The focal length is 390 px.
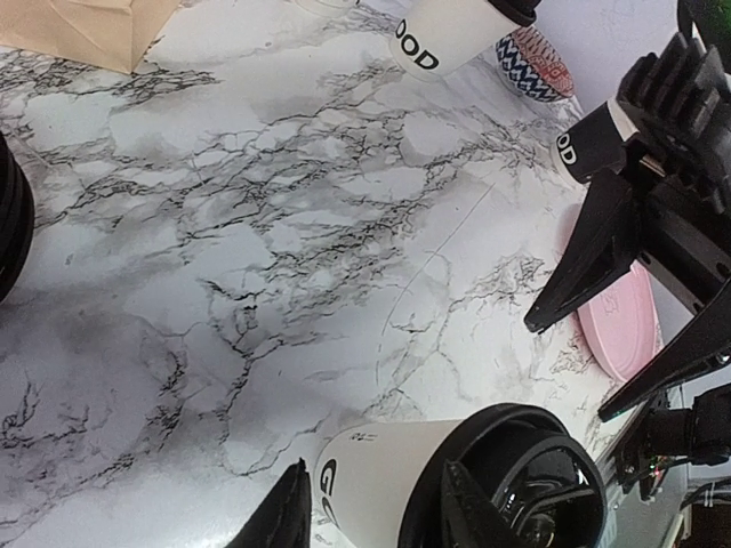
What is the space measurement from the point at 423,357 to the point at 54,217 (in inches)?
9.05

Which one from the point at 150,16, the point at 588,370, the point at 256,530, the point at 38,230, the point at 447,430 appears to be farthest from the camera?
the point at 588,370

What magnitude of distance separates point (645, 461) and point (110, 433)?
0.533 m

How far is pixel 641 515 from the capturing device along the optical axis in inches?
14.46

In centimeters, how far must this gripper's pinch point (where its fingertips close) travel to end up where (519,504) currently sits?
5.0

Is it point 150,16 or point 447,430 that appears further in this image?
point 150,16

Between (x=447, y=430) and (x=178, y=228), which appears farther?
(x=178, y=228)

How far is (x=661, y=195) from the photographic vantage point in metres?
0.124

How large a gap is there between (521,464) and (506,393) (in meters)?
0.187

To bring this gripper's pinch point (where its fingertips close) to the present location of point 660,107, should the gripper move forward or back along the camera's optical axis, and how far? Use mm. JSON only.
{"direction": "back", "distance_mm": 25}

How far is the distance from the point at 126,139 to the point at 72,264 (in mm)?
76

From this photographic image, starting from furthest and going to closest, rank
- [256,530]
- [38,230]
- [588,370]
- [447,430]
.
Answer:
[588,370], [38,230], [447,430], [256,530]

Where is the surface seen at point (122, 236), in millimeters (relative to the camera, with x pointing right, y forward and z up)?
(-126, 166, 23)

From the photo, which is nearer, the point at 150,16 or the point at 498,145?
the point at 150,16

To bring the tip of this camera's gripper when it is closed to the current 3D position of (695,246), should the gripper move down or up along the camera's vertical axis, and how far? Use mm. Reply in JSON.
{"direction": "up", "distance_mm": 67}

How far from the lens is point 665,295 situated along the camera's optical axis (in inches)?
20.53

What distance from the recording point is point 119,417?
14.6 cm

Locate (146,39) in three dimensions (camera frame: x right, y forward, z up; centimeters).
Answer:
(-14.1, 18.0, 15.1)

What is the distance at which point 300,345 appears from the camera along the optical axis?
0.203 metres

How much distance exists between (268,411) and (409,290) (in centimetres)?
11.6

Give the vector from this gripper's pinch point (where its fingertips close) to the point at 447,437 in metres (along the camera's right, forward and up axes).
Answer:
(0.022, 0.018, 0.005)

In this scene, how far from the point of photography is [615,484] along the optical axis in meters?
0.337

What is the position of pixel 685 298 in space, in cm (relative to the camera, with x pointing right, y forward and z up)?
(15.4, 14.6, -0.8)

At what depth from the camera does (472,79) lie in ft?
1.181

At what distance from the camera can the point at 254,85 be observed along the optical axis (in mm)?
225

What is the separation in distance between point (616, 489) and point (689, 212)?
38.0cm

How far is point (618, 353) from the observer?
1.220ft
